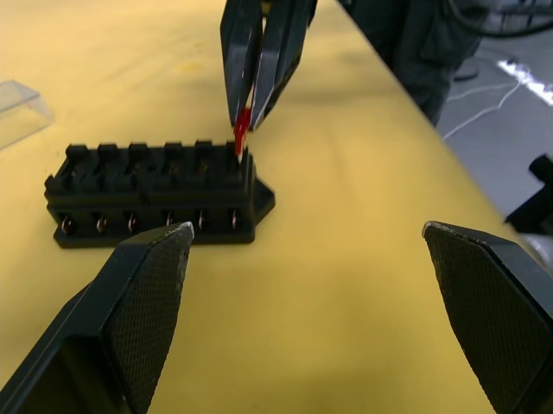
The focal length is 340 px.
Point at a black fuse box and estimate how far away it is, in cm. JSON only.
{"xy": [110, 193], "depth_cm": 14.1}
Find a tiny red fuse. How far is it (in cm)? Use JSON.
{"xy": [243, 121], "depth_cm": 13.9}
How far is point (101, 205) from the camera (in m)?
0.145
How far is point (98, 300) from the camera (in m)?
0.061
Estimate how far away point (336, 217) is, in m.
0.163
